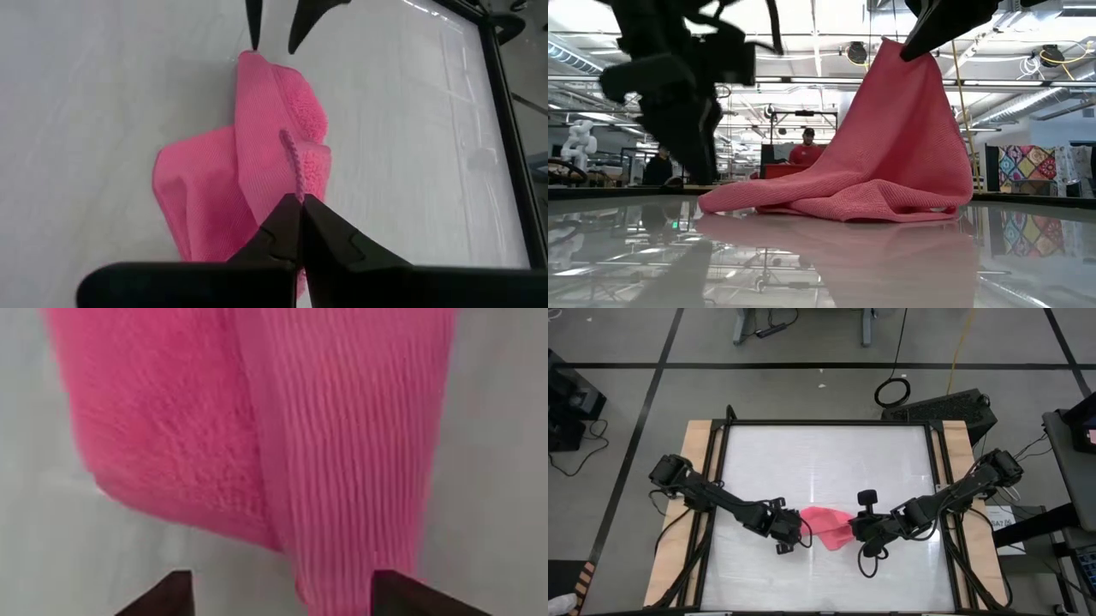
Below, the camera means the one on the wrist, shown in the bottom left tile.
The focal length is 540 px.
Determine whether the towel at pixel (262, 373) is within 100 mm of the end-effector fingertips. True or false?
true
